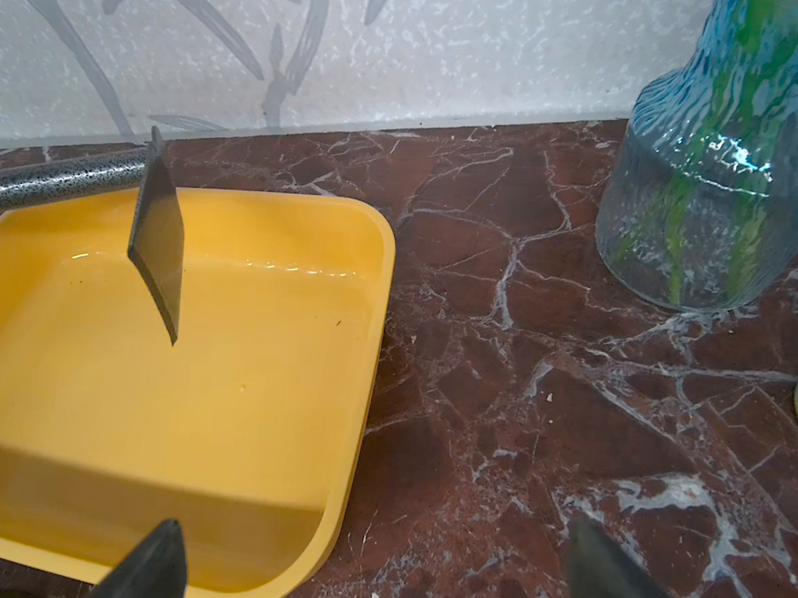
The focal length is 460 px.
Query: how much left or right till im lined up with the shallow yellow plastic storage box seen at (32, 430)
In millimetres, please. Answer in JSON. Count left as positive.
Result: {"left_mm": 264}
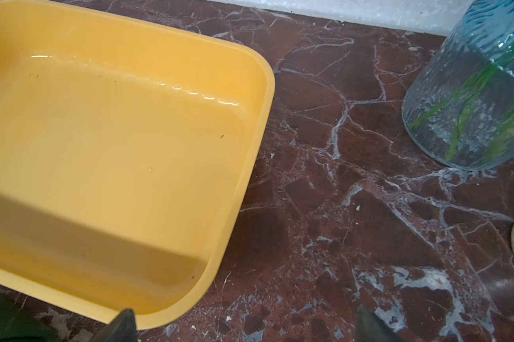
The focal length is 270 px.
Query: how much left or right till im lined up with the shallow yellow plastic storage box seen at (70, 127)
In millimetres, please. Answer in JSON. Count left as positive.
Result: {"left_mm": 205}
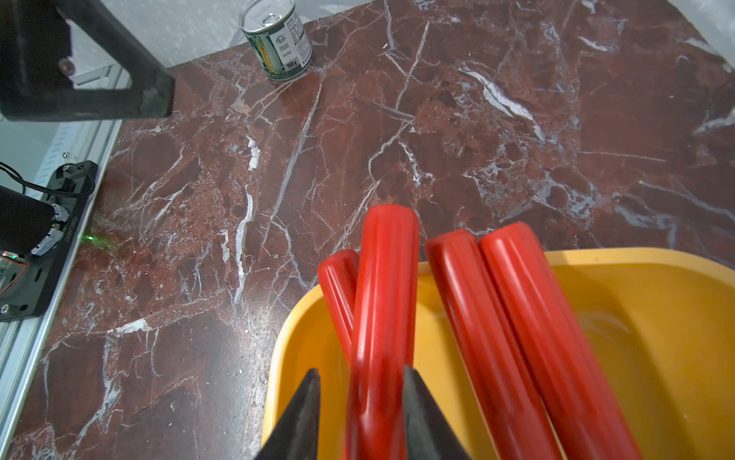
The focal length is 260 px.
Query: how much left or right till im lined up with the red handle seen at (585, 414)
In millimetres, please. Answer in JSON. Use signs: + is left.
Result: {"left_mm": -88}
